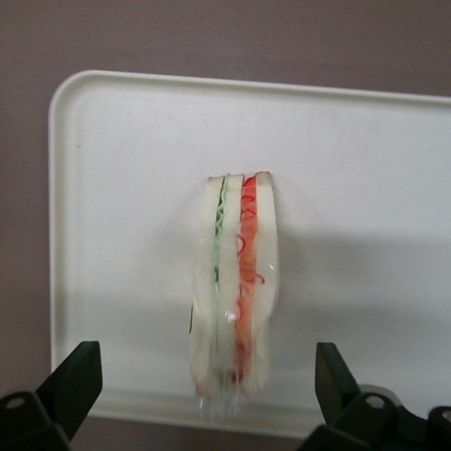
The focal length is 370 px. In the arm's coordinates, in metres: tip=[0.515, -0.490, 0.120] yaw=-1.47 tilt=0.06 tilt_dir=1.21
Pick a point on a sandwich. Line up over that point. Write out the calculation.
Sandwich: pixel (236, 282)
Spot straight below the gripper: (219, 317)
Error right in the picture: about 0.009 m
Error up in the picture: about 0.017 m
Picture right, in the arm's axes = (cos(yaw), sin(yaw)) = (cos(-1.47), sin(-1.47)) = (0.101, -0.995)
Picture up, in the arm's axes = (-sin(yaw), cos(yaw)) = (0.995, 0.101)
Move = error right * picture right + error up * picture up = 0.009 * (0.101, -0.995) + 0.017 * (0.995, 0.101) = (0.018, -0.007) m
Goal = tip + move = (0.515, -0.490) + (0.018, -0.007) = (0.533, -0.497) m
Distance to move = sqrt(0.018^2 + (-0.007)^2) = 0.019 m
Lined up to begin with (within 0.02 m)? 0.019 < 0.02, so yes
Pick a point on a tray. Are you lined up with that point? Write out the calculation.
Tray: pixel (405, 235)
Spot straight below the gripper: (219, 317)
Error right in the picture: about 0.128 m
Error up in the picture: about 0.033 m
Picture right, in the arm's axes = (cos(yaw), sin(yaw)) = (cos(-1.47), sin(-1.47)) = (0.101, -0.995)
Picture up, in the arm's axes = (-sin(yaw), cos(yaw)) = (0.995, 0.101)
Move = error right * picture right + error up * picture up = 0.128 * (0.101, -0.995) + 0.033 * (0.995, 0.101) = (0.046, -0.124) m
Goal = tip + move = (0.515, -0.490) + (0.046, -0.124) = (0.561, -0.614) m
Distance to move = sqrt(0.046^2 + (-0.124)^2) = 0.132 m
Lined up (within 0.02 m)? 0.132 >= 0.02, so no
